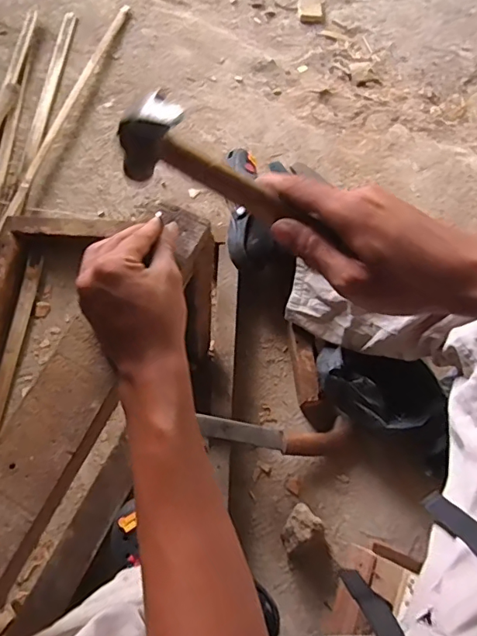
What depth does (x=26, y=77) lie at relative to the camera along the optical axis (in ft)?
3.429

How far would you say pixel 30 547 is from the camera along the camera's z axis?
1.153ft

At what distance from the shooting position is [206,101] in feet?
3.408

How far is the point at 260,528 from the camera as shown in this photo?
76.7cm

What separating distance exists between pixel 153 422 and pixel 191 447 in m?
0.031

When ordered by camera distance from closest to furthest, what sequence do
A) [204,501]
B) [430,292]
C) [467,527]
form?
[430,292], [204,501], [467,527]

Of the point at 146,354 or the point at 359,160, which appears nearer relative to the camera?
the point at 146,354

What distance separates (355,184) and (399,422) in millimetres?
483

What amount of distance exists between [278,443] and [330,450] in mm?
79

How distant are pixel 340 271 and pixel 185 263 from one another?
0.164 meters

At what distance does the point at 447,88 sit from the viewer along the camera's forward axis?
1.102 meters

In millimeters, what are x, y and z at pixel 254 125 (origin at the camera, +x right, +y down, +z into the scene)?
(35, -421, 1010)

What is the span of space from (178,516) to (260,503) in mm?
508

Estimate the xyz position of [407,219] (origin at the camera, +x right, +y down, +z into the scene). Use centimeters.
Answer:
(10.2, -6.0, 29.1)

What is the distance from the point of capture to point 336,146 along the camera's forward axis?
99.3 cm

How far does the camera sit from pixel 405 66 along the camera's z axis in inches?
43.83

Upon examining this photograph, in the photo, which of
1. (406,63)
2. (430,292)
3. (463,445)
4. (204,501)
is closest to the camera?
(430,292)

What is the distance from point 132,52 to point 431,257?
106.3 centimetres

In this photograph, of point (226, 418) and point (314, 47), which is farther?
point (314, 47)

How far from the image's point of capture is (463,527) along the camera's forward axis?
49.1 centimetres

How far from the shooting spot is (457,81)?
1108 millimetres

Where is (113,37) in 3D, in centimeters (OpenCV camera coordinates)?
(-29.9, -67.1, 107.7)

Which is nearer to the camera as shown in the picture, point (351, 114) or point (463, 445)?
point (463, 445)
